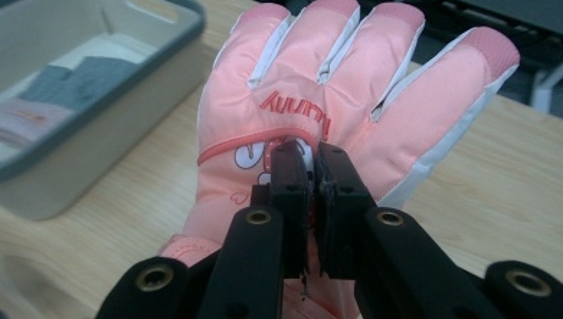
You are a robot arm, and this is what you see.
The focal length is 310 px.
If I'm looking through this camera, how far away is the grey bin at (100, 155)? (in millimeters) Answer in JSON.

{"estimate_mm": 282}

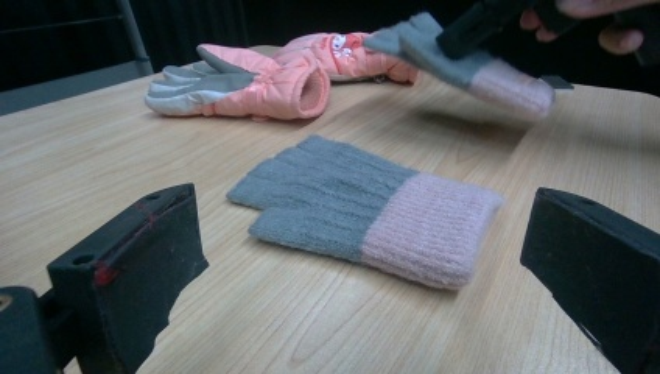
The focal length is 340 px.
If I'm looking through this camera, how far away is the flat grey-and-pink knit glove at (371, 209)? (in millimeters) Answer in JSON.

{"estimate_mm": 191}

